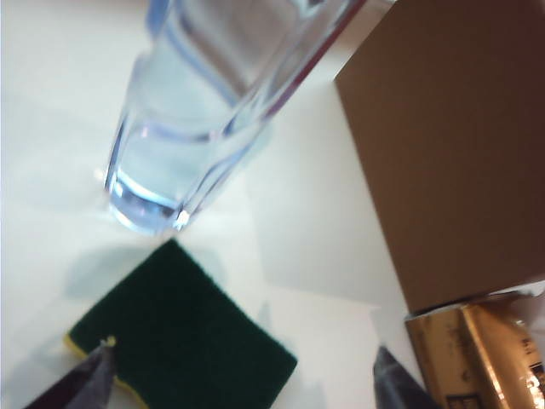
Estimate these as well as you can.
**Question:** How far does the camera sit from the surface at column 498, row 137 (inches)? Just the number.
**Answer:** 9.6

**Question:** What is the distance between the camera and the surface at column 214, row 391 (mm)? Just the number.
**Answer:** 195

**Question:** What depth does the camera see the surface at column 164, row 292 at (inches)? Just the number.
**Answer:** 8.0

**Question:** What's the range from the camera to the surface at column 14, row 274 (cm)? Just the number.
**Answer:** 19.8

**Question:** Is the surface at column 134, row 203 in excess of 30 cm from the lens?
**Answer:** nope

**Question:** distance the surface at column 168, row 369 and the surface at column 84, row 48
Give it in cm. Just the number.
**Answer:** 21.9

